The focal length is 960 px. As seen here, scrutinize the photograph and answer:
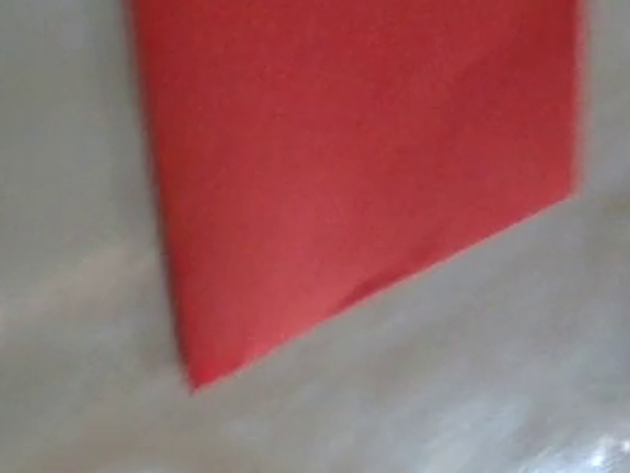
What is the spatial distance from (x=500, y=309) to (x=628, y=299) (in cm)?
5.3

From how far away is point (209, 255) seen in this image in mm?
127

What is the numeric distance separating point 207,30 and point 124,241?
2.8cm

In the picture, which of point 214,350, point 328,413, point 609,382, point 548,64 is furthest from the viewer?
point 609,382

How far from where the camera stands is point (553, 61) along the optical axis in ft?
0.575

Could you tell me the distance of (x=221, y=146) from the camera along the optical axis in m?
0.124

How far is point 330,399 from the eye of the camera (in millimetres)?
151

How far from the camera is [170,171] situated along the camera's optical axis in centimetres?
11.9

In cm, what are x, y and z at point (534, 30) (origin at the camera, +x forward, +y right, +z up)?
(16.9, 3.8, 3.5)

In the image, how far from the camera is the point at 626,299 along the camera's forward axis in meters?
0.219

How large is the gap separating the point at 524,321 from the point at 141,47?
0.105m

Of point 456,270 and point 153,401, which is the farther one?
point 456,270

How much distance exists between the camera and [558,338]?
0.656 feet

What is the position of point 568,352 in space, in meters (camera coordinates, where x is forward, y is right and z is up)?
(0.205, 0.054, -0.025)

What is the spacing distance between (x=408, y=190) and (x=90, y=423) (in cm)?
6.3

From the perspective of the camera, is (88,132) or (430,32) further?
(430,32)

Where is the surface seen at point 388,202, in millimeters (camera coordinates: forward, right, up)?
(151, 12, 5)

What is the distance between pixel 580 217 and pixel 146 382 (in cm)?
10.7

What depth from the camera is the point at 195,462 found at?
0.435 feet

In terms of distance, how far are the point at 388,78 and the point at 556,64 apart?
4.6cm

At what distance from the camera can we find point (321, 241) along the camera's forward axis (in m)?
0.141

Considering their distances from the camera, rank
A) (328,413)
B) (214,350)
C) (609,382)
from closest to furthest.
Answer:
(214,350), (328,413), (609,382)
